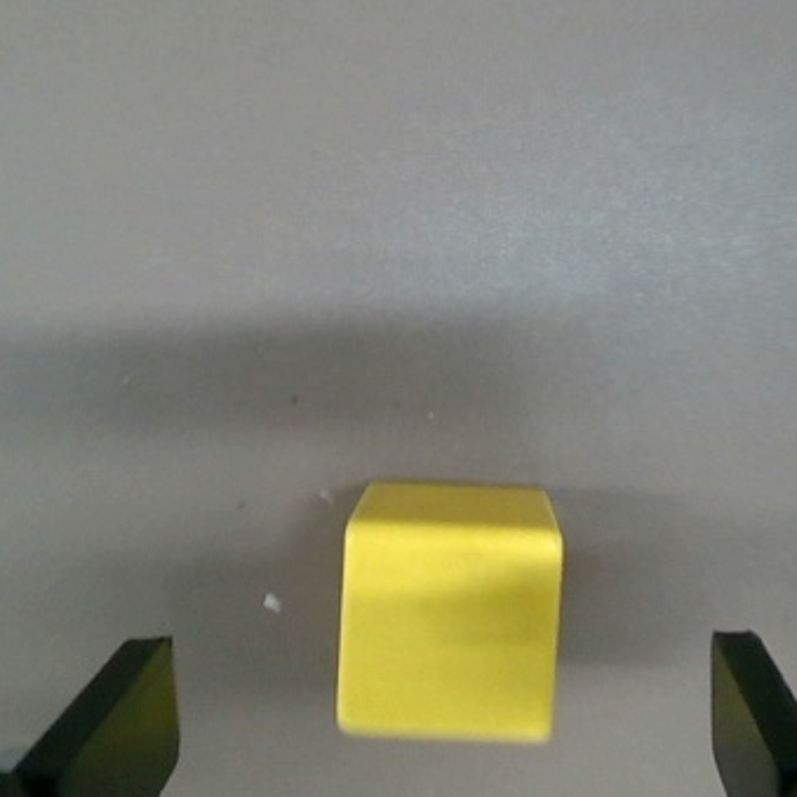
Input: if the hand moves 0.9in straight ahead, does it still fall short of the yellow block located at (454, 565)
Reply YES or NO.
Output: YES
